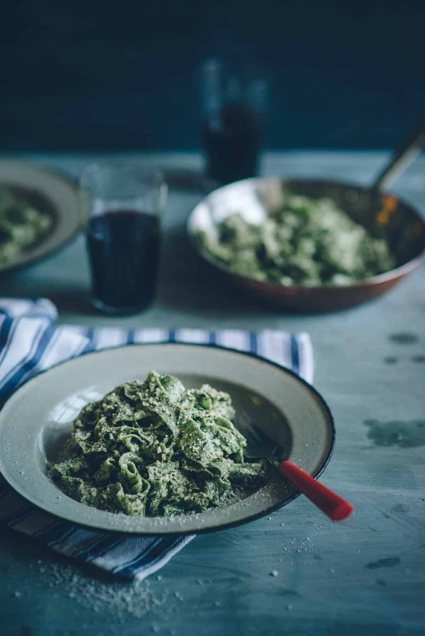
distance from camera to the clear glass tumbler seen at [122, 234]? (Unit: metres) 0.915 m
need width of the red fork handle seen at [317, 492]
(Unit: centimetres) 1.3 cm
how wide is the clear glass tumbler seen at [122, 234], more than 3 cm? Yep
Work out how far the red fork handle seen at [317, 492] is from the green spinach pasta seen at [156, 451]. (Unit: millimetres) 115 mm
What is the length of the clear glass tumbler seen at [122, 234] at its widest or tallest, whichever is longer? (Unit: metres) 0.142 m
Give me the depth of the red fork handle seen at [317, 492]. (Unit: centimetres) 64.0 cm
